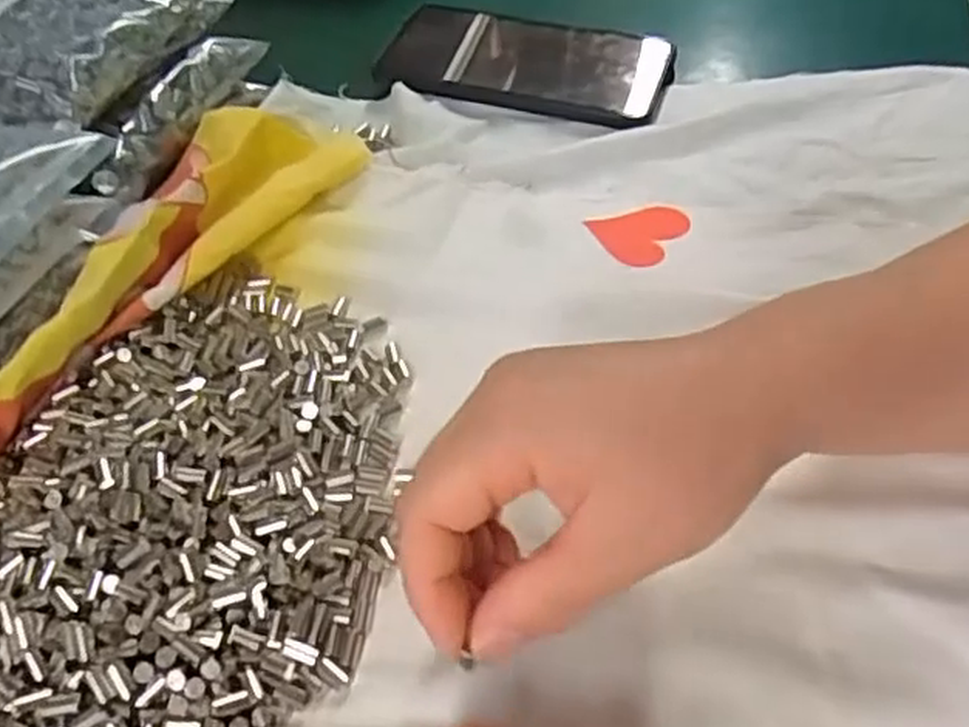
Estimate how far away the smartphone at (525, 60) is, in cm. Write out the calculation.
Edge pixels: (388, 45), (668, 87)
True span across the view ≈ 16.3 cm
Apparent span = √((668 − 388)² + (87 − 45)²) = 283 px
Focal length ≈ 890 px
Distance = focal length × true span ÷ apparent span = 890 × 16.3 ÷ 283 = 51.3 cm
